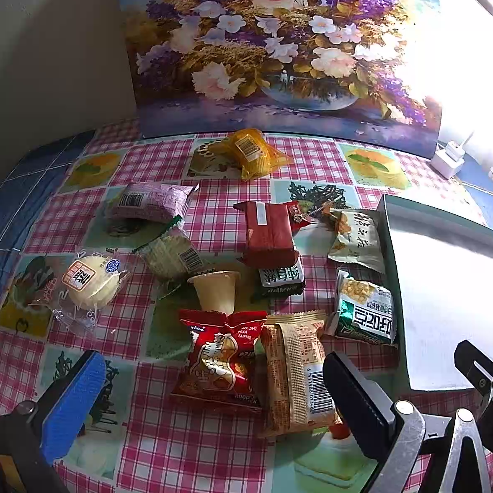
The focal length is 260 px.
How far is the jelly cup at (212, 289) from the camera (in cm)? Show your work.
Physical size: about 3.6 cm
Endpoints: (194, 287), (235, 293)
Size in the image = sqrt((235 - 194)^2 + (293 - 287)^2) = 41 px
Depth = focal length * physical size / size in the image = 260 * 3.6 / 41 = 22.8 cm
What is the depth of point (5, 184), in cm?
47.5
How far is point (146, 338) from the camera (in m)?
0.235
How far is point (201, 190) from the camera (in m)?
0.328
